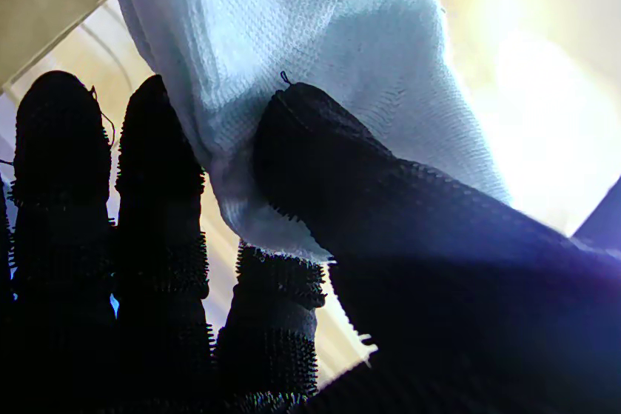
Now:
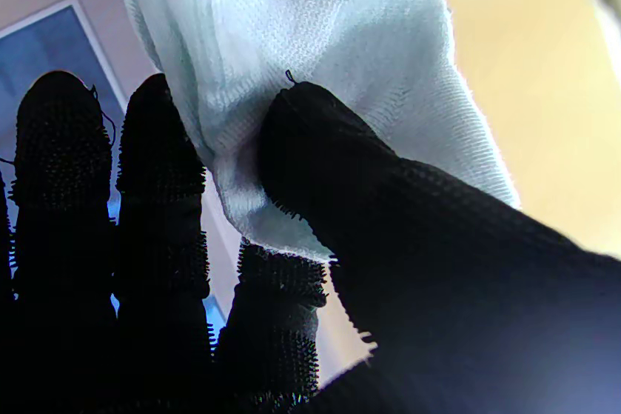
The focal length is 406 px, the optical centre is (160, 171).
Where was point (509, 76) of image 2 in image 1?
hidden
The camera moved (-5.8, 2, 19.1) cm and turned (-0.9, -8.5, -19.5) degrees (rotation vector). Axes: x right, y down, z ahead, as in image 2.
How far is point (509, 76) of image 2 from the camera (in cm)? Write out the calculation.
Same point in image 1: hidden, so can't triangulate
Depth ~ 28.5 cm
